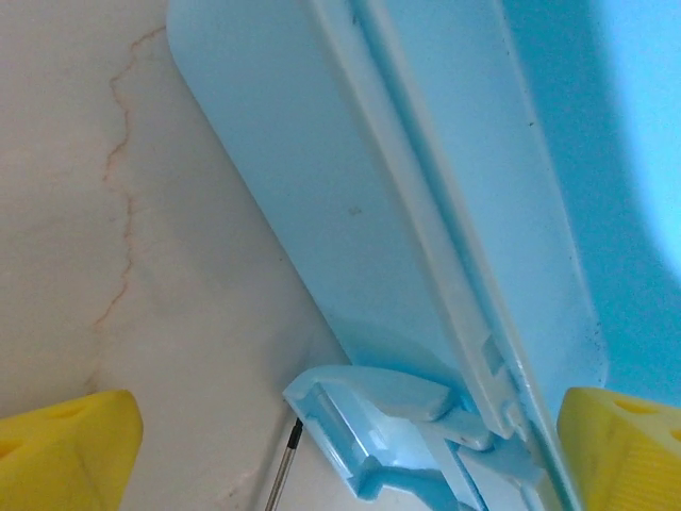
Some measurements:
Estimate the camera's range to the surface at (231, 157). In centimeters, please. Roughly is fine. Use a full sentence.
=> Seen from the camera, the surface at (231, 157) lies at a depth of 11 cm.
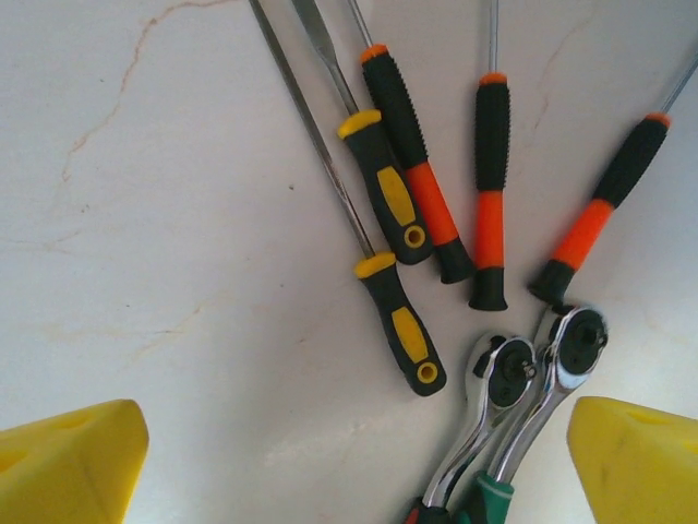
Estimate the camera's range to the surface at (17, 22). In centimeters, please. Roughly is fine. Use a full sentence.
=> Seen from the camera, the surface at (17, 22) lies at a depth of 14 cm.
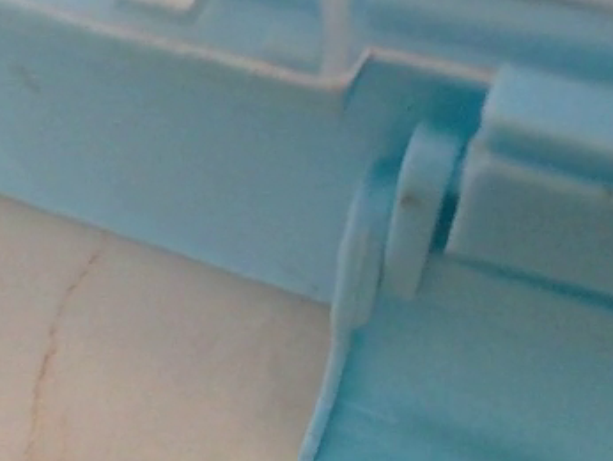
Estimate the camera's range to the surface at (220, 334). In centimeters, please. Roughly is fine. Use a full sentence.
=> Seen from the camera, the surface at (220, 334) lies at a depth of 11 cm.
